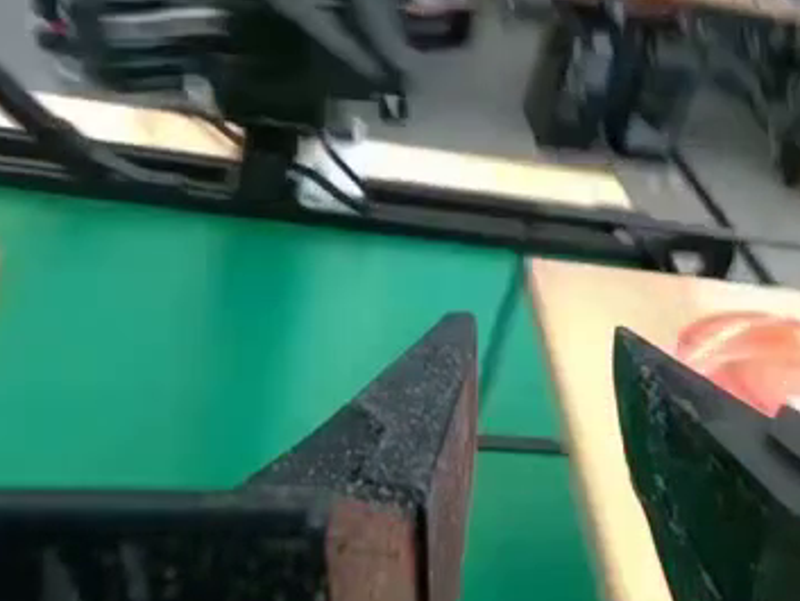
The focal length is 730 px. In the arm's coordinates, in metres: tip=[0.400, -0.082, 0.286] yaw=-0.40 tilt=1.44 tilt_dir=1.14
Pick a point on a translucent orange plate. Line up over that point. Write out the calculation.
Translucent orange plate: pixel (773, 359)
Where the gripper would land: below the image
Gap right in the image ≈ 0.173 m
Gap up in the image ≈ 0.195 m
Image right, in the arm's axes = (cos(yaw), sin(yaw)) = (cos(-0.40), sin(-0.40)) = (0.921, -0.389)
Image up, in the arm's axes = (-sin(yaw), cos(yaw)) = (0.389, 0.921)
Move = gap right × image right + gap up × image up = 0.173 × (0.921, -0.389) + 0.195 × (0.389, 0.921) = (0.235, 0.112) m
Target = tip + move = (0.400, -0.082) + (0.235, 0.112) = (0.635, 0.030) m
Distance to move = √(0.235² + 0.112²) = 0.260 m
Lined up already (within 0.02 m)? 0.260 ≥ 0.02, so no
